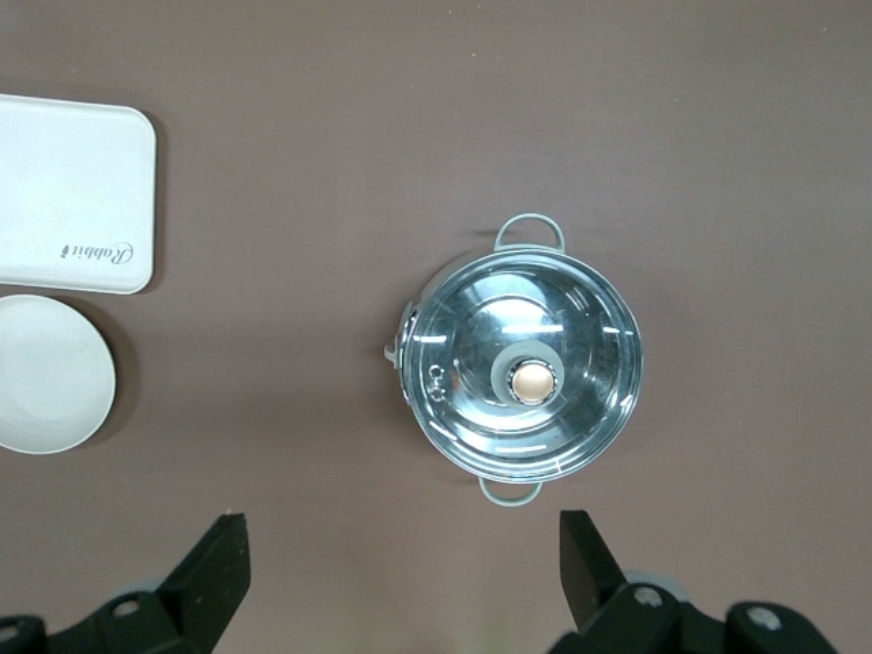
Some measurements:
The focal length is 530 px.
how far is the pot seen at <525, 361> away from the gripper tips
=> 13.3 in.
